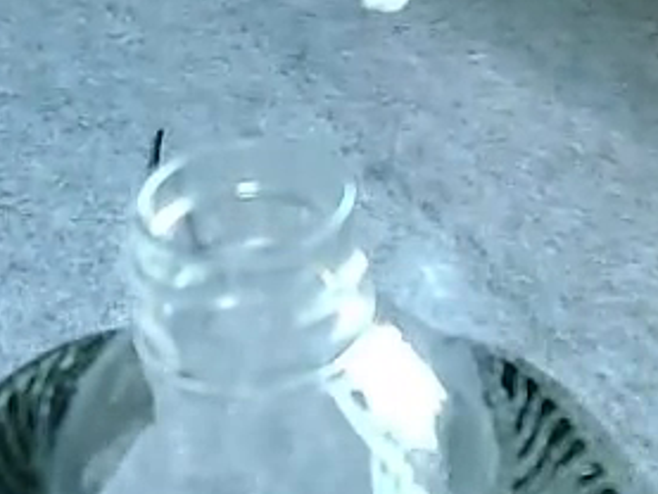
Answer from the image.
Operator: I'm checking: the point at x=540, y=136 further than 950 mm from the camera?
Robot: No
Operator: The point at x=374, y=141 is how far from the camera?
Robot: Approximately 41.0 cm.
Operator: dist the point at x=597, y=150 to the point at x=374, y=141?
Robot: Roughly 8.6 cm in a straight line.
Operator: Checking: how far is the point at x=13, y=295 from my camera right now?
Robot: Roughly 34.0 cm from the viewpoint.
